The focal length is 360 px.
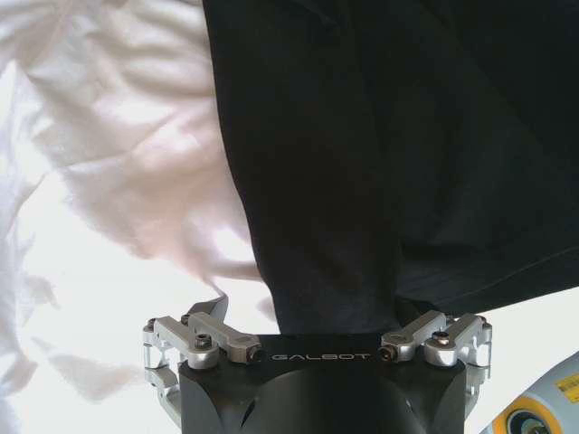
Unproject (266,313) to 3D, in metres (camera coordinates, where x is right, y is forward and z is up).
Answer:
(-0.015, 0.212, -0.054)

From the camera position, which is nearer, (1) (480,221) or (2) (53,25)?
(1) (480,221)

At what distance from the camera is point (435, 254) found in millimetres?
223

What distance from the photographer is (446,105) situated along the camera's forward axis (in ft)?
0.793

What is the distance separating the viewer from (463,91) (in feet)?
0.802

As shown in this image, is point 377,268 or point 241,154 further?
point 241,154

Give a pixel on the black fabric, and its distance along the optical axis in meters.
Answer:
(362, 163), 0.232 meters

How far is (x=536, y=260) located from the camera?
0.220 meters

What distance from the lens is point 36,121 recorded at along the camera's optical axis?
0.275 meters

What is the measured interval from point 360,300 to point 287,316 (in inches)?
1.72

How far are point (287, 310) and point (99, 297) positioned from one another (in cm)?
11.7

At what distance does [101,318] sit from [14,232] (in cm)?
11.0

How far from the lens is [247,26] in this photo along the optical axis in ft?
0.908

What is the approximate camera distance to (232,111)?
0.830 feet

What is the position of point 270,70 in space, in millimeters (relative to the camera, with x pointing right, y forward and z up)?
(-15, 258, 111)

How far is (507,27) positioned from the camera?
25.9 centimetres

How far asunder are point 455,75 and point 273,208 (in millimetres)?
159

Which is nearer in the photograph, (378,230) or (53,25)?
(378,230)
